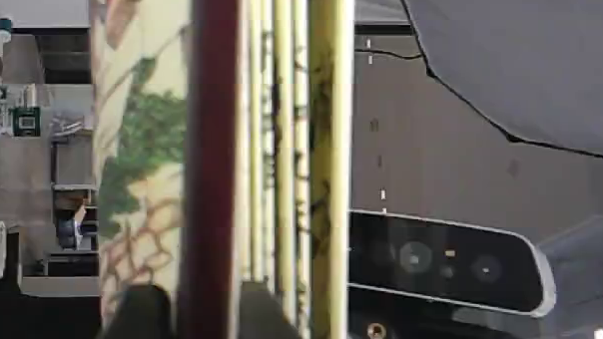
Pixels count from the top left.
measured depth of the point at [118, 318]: 0.10 m
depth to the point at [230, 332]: 0.10 m
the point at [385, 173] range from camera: 4.70 m
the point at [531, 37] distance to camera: 1.95 m
